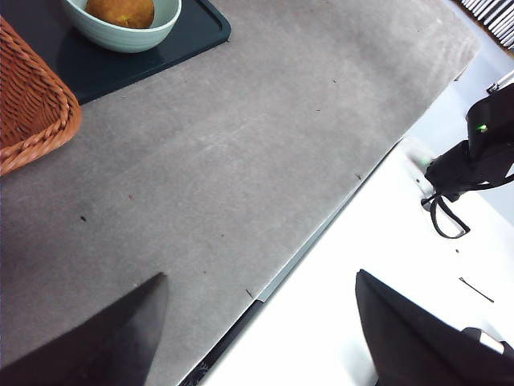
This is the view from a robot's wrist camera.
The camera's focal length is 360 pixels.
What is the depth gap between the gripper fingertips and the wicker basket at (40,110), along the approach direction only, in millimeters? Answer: 190 mm
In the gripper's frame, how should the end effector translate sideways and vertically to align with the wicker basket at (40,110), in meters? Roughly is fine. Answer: left 0.18 m; up 0.03 m
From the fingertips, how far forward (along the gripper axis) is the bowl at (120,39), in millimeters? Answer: 288 mm
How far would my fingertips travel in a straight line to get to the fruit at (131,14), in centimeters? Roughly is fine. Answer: 35 cm
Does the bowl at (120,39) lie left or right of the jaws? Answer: left
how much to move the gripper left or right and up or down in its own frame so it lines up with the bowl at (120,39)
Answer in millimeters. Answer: left 142 mm; up 86 mm
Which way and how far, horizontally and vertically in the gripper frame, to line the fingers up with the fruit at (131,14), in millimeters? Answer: left 135 mm; up 111 mm
